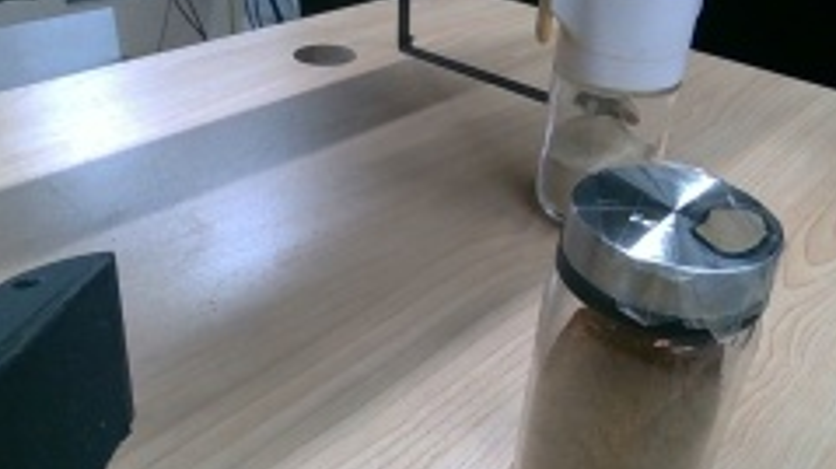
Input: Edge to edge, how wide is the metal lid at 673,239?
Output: That'd be about 60 millimeters.
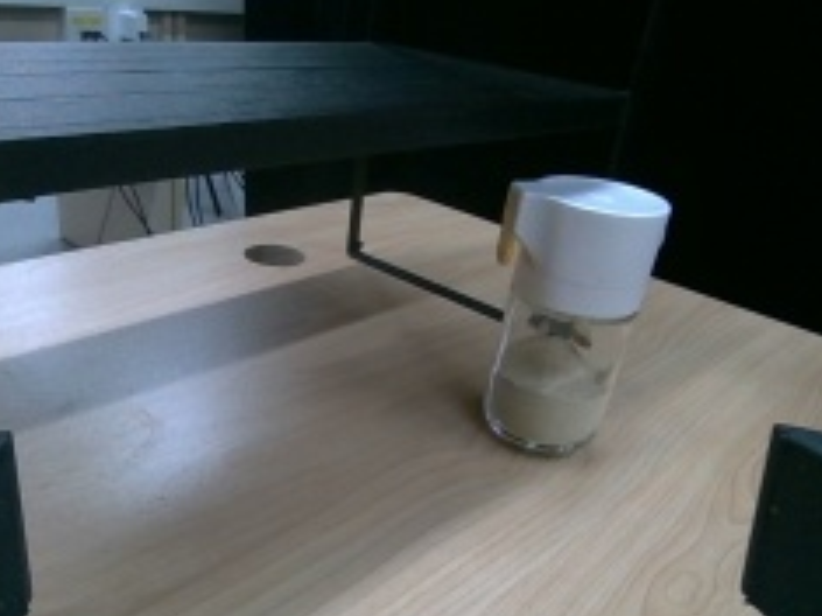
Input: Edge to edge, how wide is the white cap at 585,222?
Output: That'd be about 75 millimeters.
